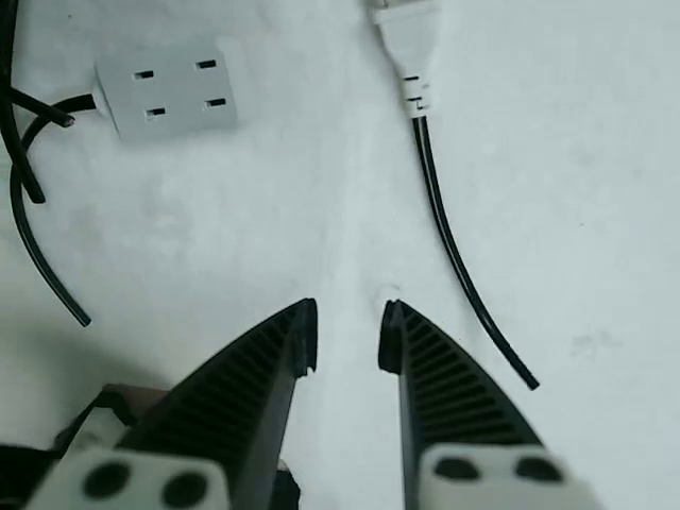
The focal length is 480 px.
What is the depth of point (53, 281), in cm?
21.8
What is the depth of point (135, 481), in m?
0.071
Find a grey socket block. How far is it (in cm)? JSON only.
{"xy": [170, 90], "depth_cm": 15.9}
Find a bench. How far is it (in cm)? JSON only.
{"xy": [595, 159], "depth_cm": 18.3}
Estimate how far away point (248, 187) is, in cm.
19.5
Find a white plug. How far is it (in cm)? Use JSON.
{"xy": [409, 48], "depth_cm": 16.8}
